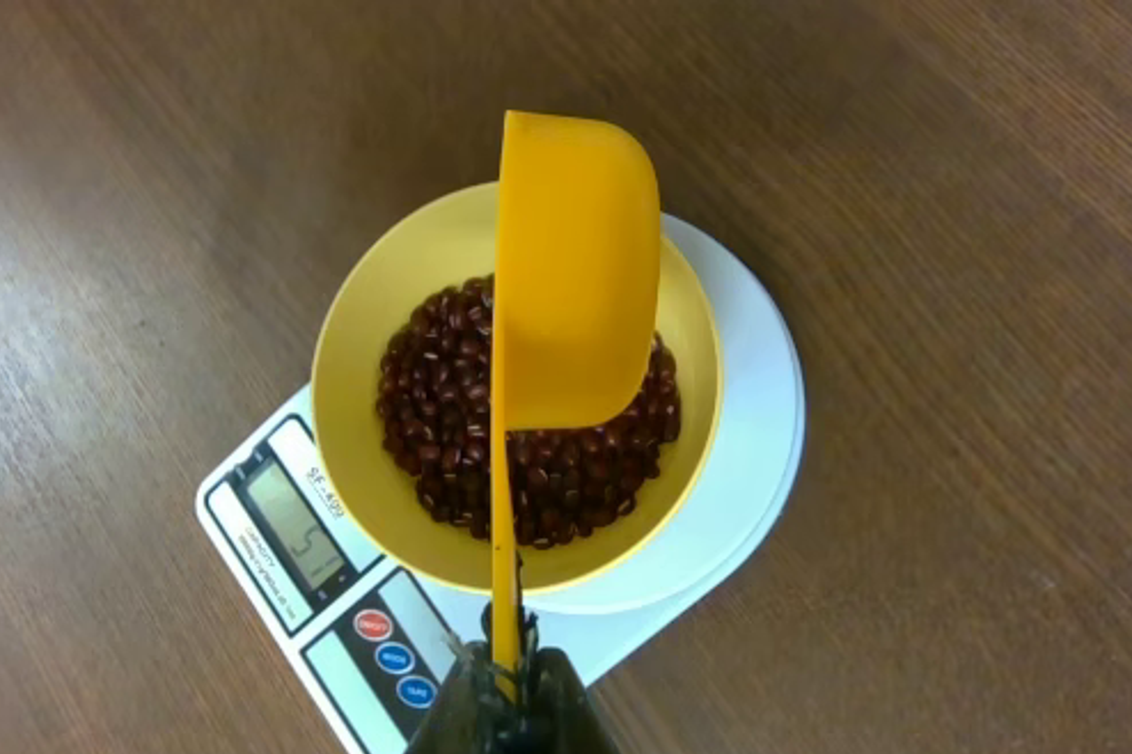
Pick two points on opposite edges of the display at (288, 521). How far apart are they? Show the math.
Real size ≈ 5.0 cm
Opposite edges: (255, 473), (327, 577)
Size in the image = √((327 - 255)² + (577 - 473)²) = 126 px
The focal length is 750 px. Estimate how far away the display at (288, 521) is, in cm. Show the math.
Distance = focal length · real size / size in the image = 750 · 5.0 / 126 = 29.8 cm
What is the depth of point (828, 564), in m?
0.266
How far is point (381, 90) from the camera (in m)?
0.331
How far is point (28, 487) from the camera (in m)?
0.334
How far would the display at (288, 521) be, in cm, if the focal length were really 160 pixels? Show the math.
Distance = focal length · real size / size in the image = 160 · 5.0 / 126 = 6.3 cm
